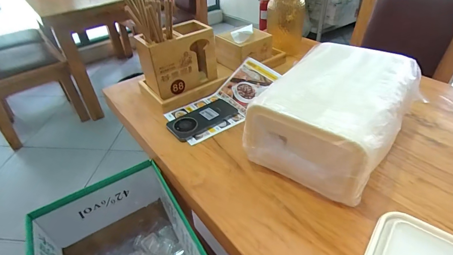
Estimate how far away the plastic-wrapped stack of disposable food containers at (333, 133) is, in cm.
50.4
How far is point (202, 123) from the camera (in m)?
0.610
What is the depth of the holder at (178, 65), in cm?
66.9
